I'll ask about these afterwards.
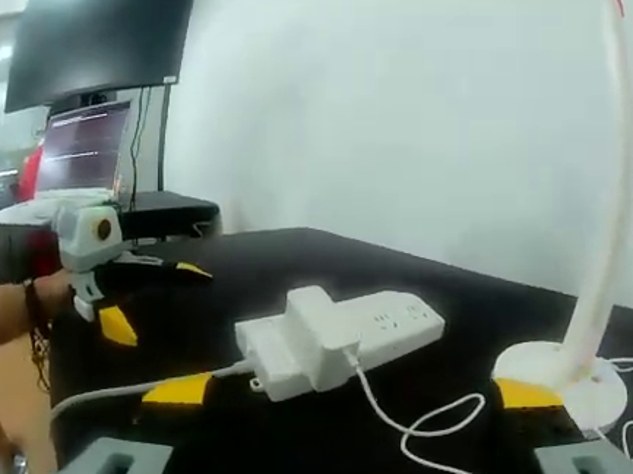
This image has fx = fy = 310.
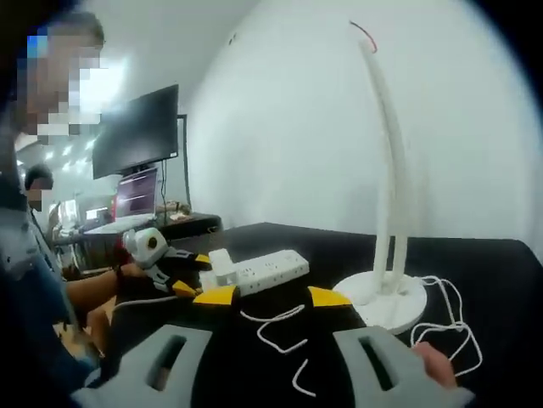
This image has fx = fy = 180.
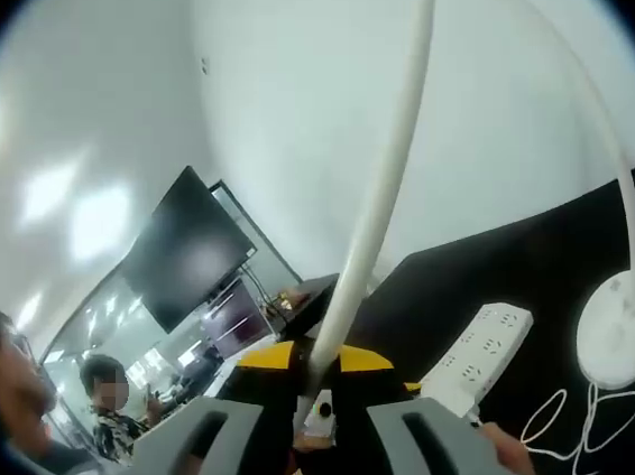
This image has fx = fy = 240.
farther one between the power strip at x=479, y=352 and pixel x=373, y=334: pixel x=373, y=334
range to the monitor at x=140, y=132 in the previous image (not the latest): 0.609m
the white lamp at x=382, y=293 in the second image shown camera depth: 0.186m
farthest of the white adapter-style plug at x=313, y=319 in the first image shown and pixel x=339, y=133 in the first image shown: pixel x=339, y=133 in the first image shown
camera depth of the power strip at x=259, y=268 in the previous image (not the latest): 0.301m
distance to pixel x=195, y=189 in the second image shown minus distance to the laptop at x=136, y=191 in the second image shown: 1.408m
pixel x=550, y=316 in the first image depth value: 0.335m
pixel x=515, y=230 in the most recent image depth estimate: 0.396m
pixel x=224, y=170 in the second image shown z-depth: 1.314m
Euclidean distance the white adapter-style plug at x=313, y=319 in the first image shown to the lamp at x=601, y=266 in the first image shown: 0.228m
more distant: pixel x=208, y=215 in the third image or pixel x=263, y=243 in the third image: pixel x=263, y=243 in the third image
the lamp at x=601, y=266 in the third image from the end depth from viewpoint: 0.163m
